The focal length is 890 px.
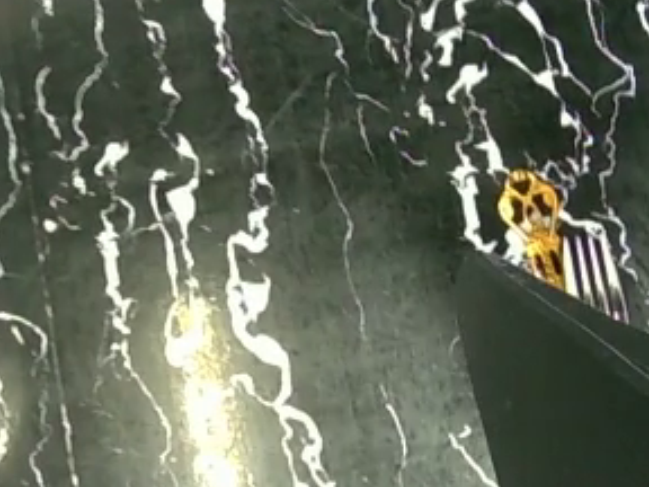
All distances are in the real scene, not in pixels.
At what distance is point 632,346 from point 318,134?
1.140 ft

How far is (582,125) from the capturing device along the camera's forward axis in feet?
1.37

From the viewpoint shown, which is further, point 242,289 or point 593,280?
point 242,289

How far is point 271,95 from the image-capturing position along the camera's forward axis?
44.9cm

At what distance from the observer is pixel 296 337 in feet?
1.49

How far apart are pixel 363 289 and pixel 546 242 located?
3.47 inches

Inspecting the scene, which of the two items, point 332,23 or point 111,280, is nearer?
point 332,23

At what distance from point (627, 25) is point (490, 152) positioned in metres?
0.08

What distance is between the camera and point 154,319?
46.8cm

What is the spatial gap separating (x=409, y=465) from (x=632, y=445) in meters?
0.36

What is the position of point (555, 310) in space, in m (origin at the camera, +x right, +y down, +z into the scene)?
(0.029, 0.008, 0.117)

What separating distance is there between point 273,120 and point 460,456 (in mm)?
186

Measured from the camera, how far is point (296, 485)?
456 mm

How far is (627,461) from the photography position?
0.312ft

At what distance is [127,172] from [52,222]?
5.3cm

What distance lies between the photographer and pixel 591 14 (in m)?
0.42

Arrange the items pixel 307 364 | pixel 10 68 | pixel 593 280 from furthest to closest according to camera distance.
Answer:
pixel 10 68, pixel 307 364, pixel 593 280

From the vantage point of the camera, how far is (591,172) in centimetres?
41.9

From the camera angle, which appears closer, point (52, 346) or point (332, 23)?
point (332, 23)

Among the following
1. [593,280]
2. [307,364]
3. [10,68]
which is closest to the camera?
[593,280]

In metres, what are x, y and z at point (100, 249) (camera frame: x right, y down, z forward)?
(-0.122, 0.003, 0.473)

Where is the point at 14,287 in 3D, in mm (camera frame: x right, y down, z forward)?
(-175, 25, 486)

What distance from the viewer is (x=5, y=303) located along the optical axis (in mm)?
488
